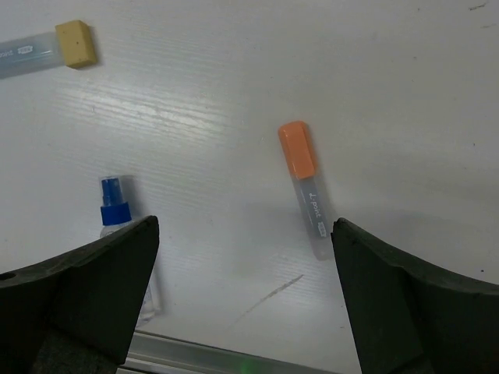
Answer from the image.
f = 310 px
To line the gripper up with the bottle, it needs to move 0.11 metres to the left.
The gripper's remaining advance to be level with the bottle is 0.06 metres.
